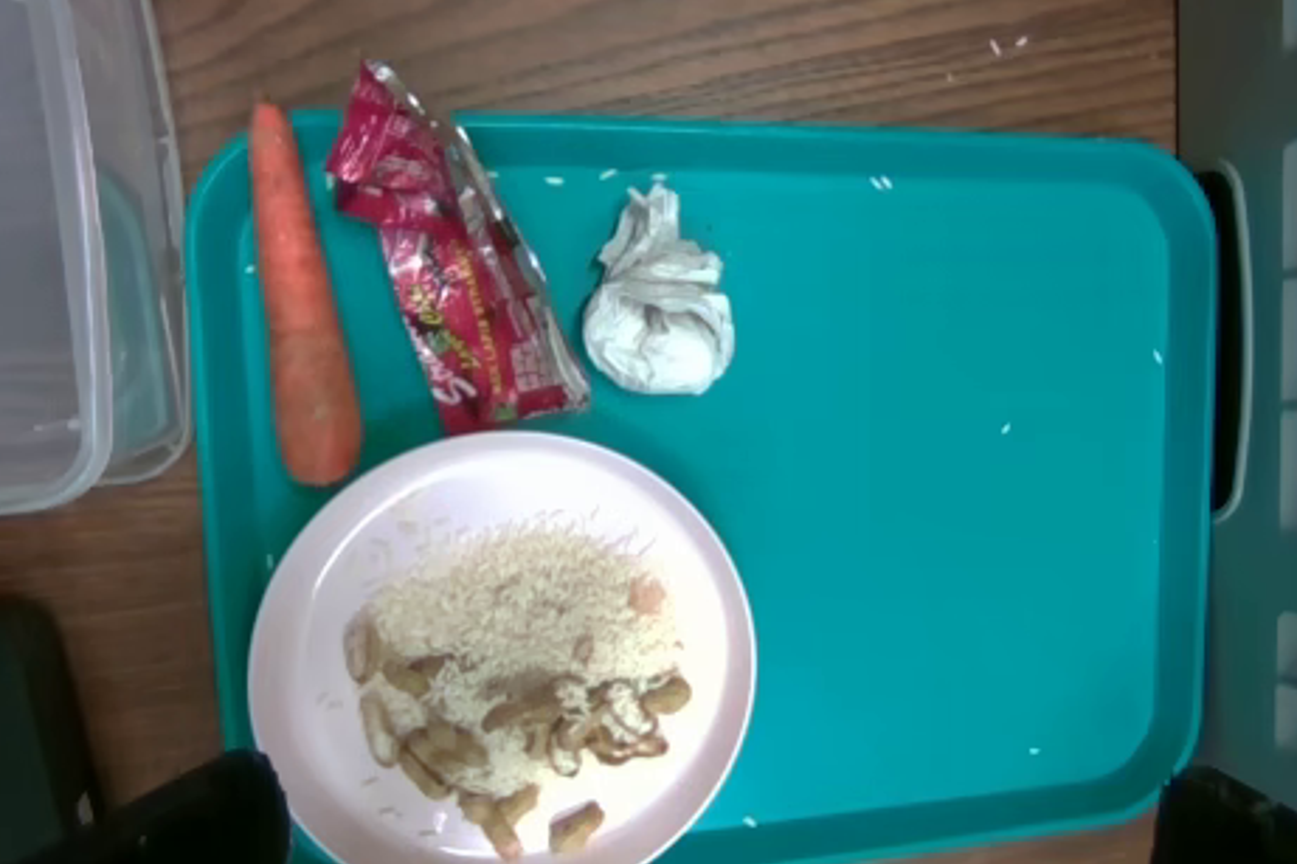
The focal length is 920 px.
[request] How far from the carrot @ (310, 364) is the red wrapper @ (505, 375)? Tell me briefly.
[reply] Just about 0.065 meters.
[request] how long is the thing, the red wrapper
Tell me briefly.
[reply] Roughly 0.123 meters at its longest.
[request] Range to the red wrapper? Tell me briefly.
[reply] That's 0.335 meters.
